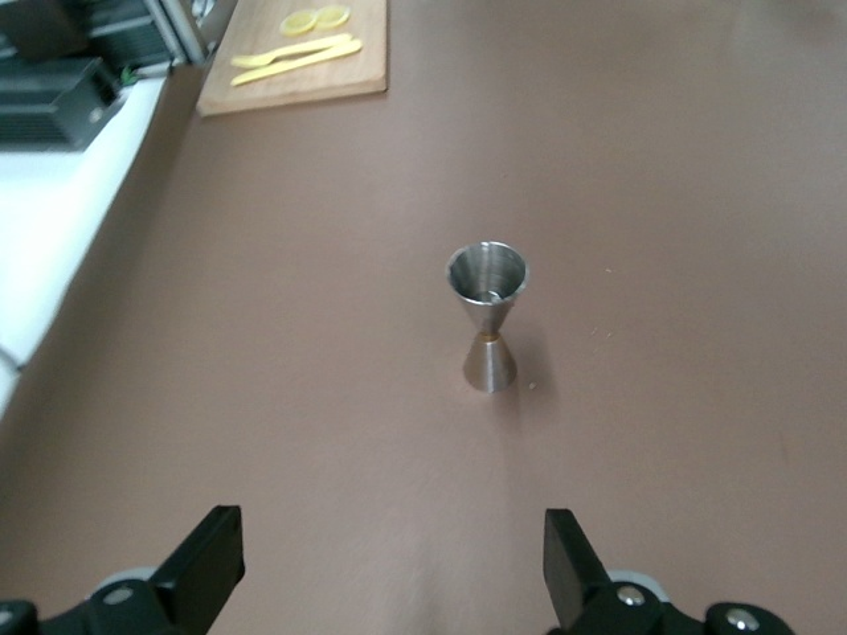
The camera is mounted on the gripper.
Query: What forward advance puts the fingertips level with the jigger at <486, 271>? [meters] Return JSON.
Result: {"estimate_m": 0.182}
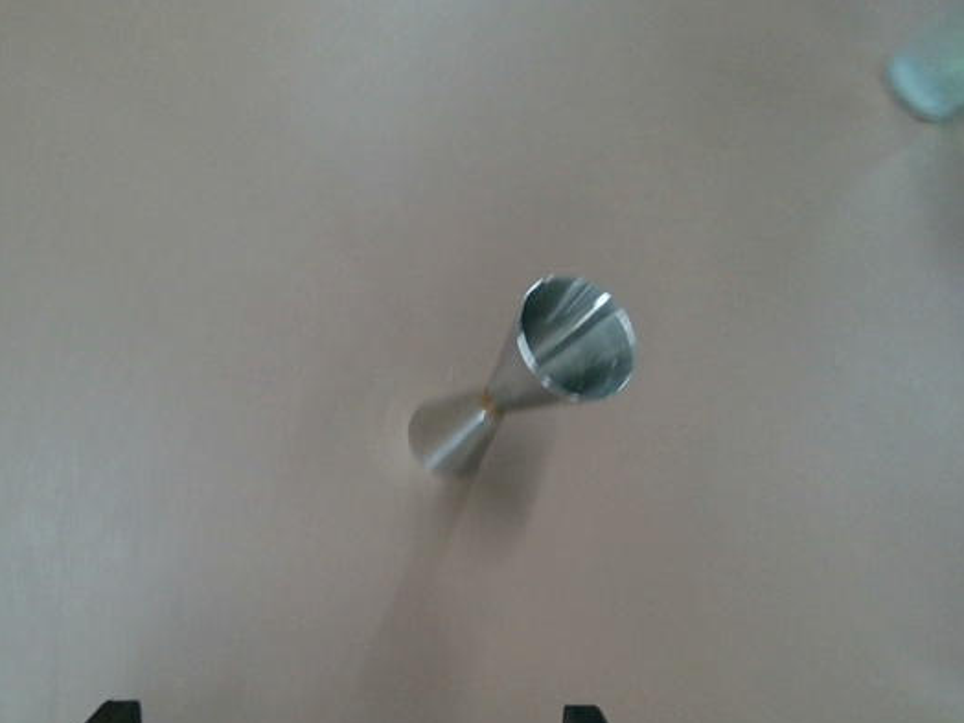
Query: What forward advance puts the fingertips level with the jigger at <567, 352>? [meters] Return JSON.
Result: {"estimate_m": 0.115}
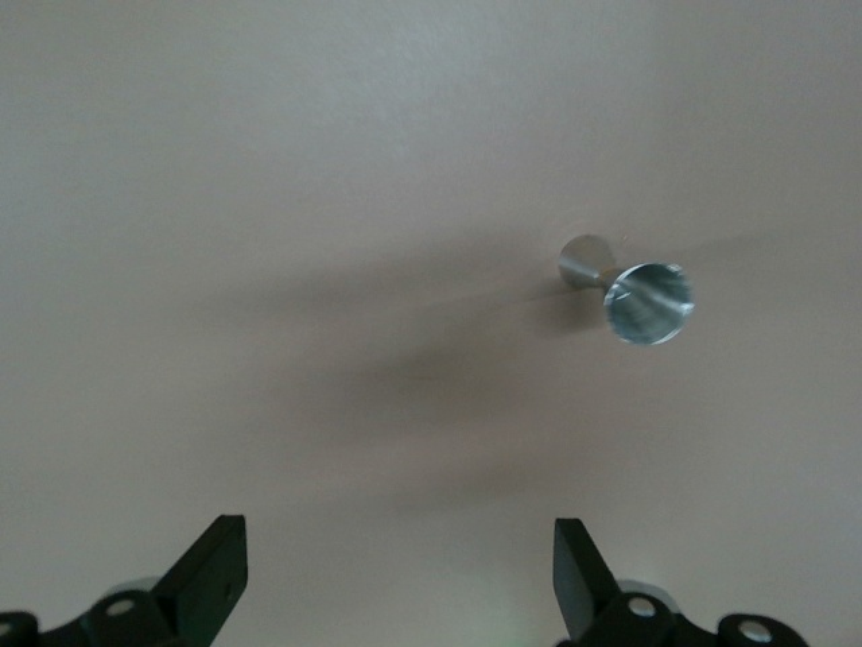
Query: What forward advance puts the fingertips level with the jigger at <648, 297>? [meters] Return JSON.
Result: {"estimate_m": 0.145}
